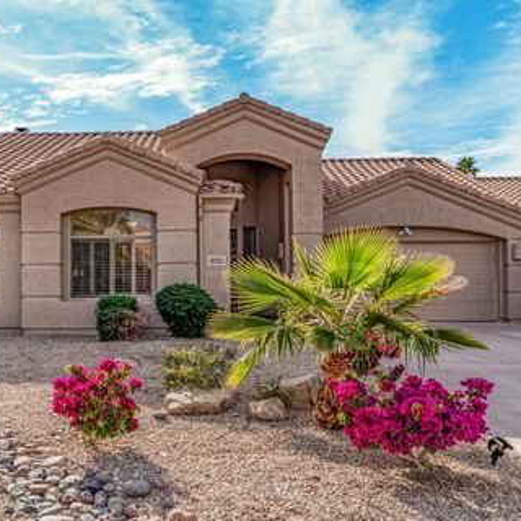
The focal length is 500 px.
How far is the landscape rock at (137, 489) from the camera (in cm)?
406.6
